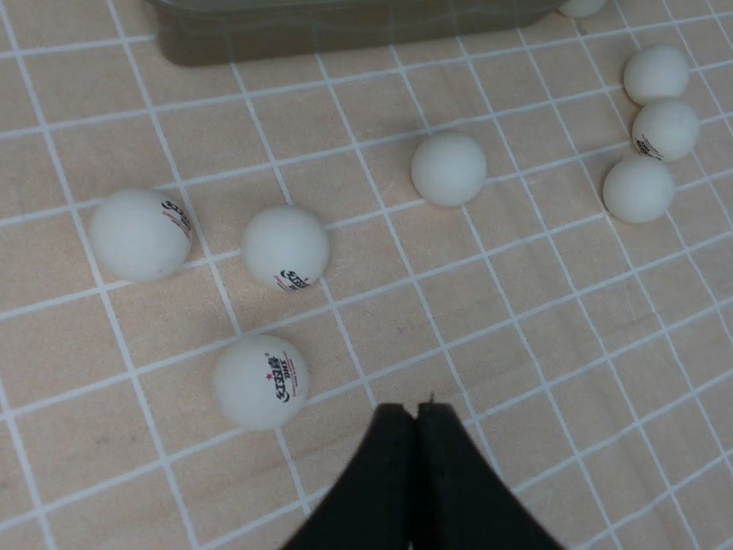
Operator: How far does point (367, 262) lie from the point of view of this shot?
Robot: ~359 millimetres
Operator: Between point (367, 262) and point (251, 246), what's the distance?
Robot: ~71 millimetres
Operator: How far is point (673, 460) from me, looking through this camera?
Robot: ~387 millimetres
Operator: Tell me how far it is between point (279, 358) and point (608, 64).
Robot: ~330 millimetres
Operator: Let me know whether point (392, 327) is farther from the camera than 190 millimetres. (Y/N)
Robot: Y
